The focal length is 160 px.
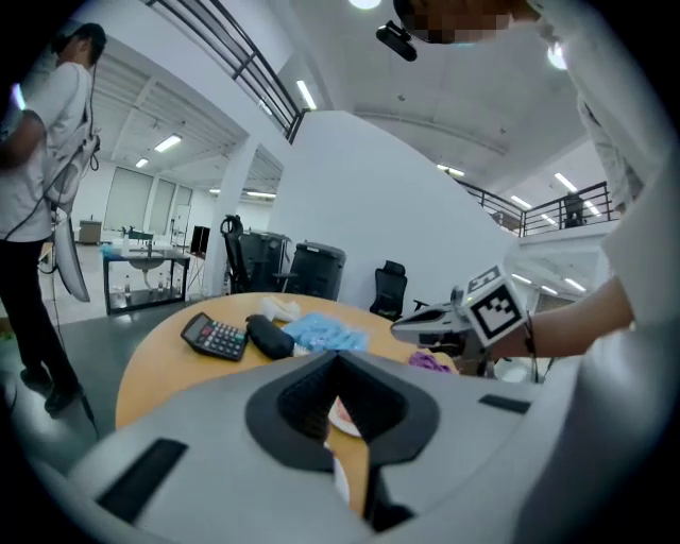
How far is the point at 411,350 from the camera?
1.770 ft

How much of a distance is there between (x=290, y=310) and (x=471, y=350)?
1.676 feet

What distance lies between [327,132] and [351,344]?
325.8 cm

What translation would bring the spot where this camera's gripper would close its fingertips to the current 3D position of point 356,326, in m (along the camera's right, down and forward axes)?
(0.065, 0.173, 0.529)

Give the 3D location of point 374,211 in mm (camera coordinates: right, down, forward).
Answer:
(519, -876, 2217)

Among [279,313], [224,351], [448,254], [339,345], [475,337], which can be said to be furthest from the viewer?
[448,254]

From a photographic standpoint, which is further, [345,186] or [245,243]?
[345,186]

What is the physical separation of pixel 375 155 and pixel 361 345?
272.4cm

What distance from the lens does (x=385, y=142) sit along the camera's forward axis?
6.966ft

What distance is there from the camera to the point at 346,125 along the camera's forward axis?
7.257 feet

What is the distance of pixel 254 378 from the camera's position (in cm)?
6.3

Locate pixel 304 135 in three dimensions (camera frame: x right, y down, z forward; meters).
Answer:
(-0.634, -2.529, 2.399)

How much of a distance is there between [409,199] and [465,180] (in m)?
3.184

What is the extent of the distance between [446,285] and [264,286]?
2.477 meters

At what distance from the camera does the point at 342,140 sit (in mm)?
2245

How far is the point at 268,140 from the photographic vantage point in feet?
6.361

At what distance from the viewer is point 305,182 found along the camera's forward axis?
7.913 feet

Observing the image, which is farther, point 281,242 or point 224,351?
point 281,242

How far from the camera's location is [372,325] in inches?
27.08

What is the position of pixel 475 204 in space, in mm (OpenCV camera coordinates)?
(2130, -1056, 1943)

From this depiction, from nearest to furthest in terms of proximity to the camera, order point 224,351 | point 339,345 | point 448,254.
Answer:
point 224,351
point 339,345
point 448,254

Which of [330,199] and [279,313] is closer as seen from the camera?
[279,313]

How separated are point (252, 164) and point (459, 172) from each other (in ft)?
17.038

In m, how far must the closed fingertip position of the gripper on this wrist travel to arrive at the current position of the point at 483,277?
0.204

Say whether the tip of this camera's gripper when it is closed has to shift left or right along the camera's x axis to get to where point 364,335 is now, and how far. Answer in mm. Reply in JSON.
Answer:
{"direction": "right", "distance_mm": 83}

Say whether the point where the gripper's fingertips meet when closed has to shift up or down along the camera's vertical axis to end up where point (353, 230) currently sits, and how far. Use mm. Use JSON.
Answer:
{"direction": "up", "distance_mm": 667}

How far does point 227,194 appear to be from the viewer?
5.676ft
